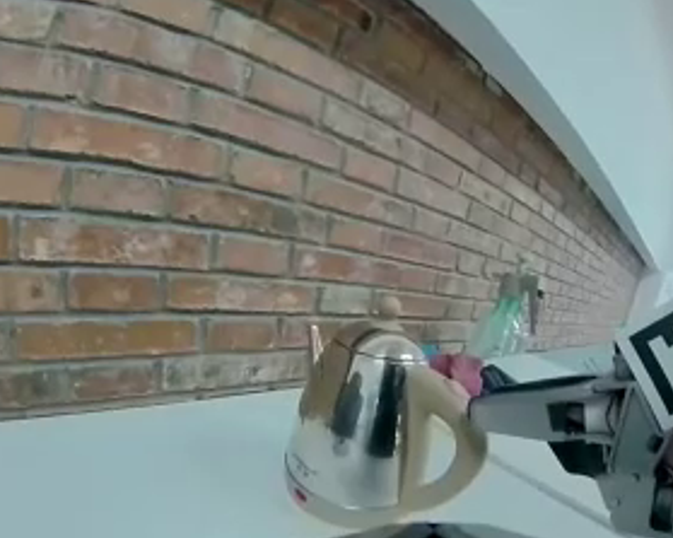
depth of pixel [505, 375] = 27 in
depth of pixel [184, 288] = 20 in
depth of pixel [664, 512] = 5 in
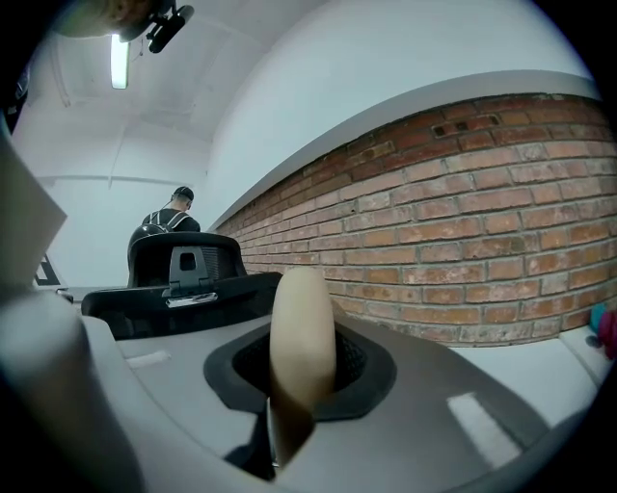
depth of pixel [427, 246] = 14 in
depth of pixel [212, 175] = 66 in
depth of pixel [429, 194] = 13 in
